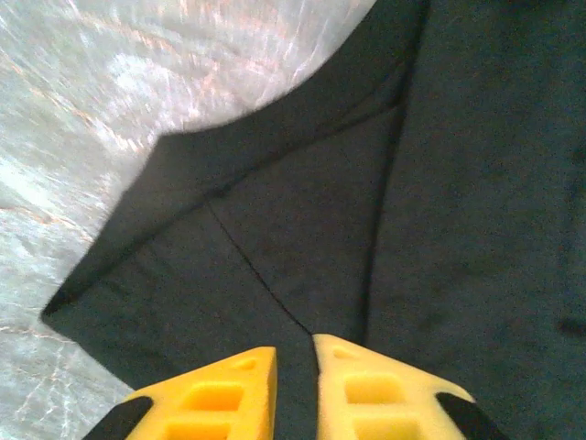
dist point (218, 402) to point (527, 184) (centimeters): 15.9
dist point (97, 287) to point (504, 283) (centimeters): 18.7
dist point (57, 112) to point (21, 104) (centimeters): 1.4
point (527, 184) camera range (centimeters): 15.8
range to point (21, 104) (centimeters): 14.7
